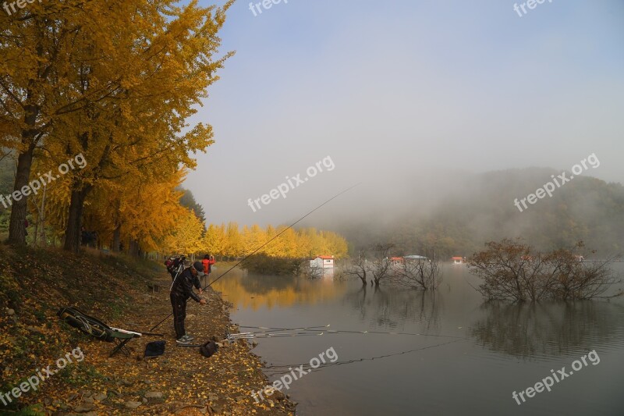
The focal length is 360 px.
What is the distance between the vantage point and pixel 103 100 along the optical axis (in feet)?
32.3

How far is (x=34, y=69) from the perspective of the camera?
8148mm

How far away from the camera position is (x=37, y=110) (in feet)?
32.3

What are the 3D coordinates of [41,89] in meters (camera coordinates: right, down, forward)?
(-7.01, -3.07, 9.21)

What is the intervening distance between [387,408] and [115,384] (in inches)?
223

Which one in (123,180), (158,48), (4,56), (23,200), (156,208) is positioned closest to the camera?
(4,56)

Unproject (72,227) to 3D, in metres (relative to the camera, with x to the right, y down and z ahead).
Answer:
(-10.06, 0.82, 14.96)

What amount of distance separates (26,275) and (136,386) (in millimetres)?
5229

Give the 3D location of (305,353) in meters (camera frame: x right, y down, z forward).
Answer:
(-0.22, 4.83, 11.77)

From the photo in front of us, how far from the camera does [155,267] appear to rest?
31.5m

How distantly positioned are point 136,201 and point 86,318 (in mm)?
15509

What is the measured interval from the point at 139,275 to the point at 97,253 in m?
3.04

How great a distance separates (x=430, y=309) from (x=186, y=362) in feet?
59.6

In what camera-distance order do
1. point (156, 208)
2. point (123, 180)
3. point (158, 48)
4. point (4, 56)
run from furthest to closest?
1. point (156, 208)
2. point (123, 180)
3. point (158, 48)
4. point (4, 56)

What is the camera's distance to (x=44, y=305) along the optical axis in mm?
7742

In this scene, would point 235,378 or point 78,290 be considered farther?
point 78,290

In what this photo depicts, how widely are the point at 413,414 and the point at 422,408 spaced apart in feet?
1.39

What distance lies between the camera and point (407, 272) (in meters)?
35.8

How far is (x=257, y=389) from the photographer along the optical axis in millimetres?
7320

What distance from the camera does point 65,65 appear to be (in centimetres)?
943

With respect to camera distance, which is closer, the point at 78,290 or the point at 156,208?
the point at 78,290

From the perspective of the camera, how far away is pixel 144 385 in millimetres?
6121

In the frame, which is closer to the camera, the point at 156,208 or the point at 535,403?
the point at 535,403
